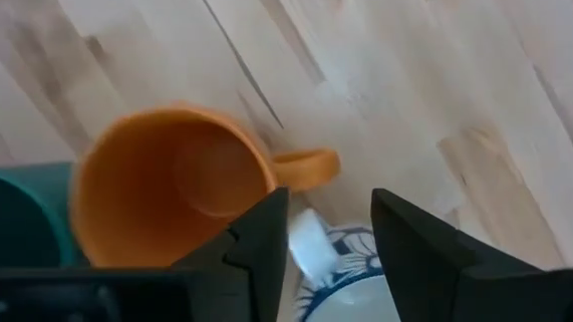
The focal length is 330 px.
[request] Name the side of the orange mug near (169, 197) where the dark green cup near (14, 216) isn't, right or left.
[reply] right
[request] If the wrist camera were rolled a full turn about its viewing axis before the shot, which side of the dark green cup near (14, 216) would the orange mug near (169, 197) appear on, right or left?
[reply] right
